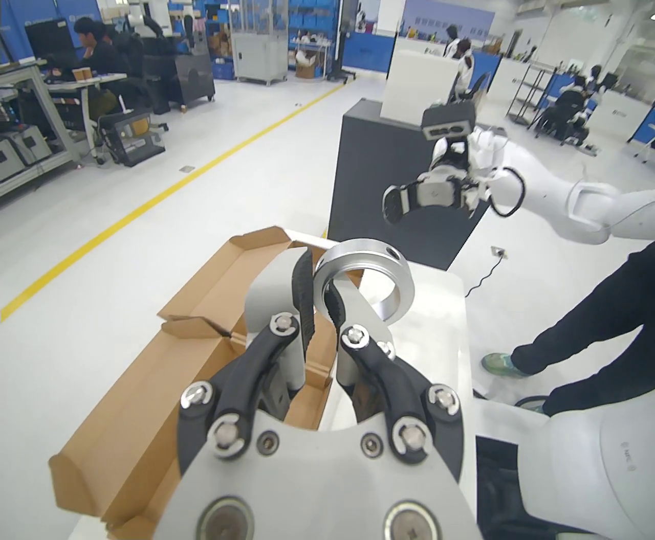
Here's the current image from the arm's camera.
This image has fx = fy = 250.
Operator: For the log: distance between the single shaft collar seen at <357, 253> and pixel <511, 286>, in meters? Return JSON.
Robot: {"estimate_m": 2.14}
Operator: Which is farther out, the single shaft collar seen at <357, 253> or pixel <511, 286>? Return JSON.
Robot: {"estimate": "pixel <511, 286>"}
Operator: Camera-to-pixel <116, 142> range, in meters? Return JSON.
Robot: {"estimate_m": 2.22}
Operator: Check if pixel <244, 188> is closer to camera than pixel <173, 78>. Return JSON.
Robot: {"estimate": true}
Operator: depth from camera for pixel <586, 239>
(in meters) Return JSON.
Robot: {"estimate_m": 0.47}
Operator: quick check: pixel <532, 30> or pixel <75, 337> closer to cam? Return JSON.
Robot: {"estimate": "pixel <75, 337>"}
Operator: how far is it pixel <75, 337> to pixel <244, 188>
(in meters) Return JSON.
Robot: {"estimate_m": 1.67}
